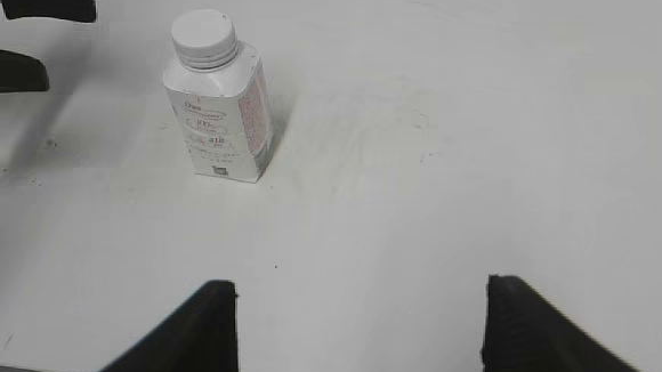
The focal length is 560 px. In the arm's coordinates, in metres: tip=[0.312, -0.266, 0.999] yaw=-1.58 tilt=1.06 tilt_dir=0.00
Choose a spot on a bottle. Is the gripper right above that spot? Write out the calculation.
Bottle: at (223, 103)
Going straight down, the gripper lands: below the image
Gap right in the image ≈ -0.088 m
Gap up in the image ≈ 0.220 m
Image right, in the arm's axes = (cos(yaw), sin(yaw)) = (cos(-1.58), sin(-1.58)) = (-0.009, -1.000)
Image up, in the arm's axes = (-sin(yaw), cos(yaw)) = (1.000, -0.009)
Move = gap right × image right + gap up × image up = -0.088 × (-0.009, -1.000) + 0.220 × (1.000, -0.009) = (0.221, 0.086) m
Goal = tip + move = (0.312, -0.266) + (0.221, 0.086) = (0.533, -0.180) m
Length of the move = √(0.221² + 0.086²) = 0.237 m
Lined up (within 0.02 m)? 0.237 ≥ 0.02, so no
